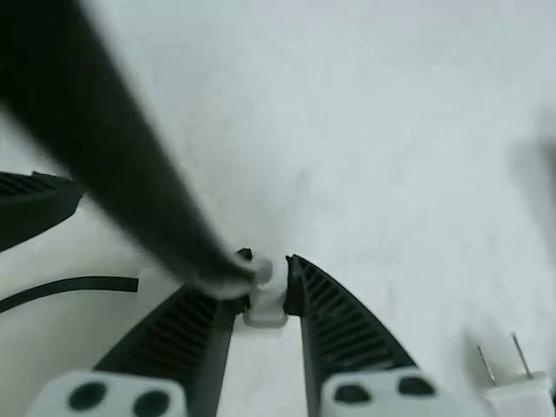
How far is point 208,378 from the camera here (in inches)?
3.49

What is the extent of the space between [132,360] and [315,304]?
4.7cm

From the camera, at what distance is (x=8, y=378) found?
0.145m

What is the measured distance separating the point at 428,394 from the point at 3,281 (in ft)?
0.503

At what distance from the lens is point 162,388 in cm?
7.2

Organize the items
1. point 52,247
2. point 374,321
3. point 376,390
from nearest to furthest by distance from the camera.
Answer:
point 376,390
point 374,321
point 52,247

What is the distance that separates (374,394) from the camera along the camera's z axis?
0.072 m

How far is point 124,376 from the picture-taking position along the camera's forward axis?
7.5 centimetres

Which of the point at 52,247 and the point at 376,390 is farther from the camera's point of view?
the point at 52,247

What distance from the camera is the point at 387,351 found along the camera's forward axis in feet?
0.290

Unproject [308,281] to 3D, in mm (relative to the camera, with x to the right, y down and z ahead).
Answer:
(7, 22, 119)

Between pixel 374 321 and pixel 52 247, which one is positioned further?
pixel 52 247

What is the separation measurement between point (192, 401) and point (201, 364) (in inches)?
0.39

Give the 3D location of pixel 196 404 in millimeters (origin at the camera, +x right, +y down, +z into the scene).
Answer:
(-18, 38, 77)

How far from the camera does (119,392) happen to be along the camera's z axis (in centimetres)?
7.0

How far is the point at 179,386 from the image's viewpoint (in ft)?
0.246

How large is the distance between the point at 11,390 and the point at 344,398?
137 mm
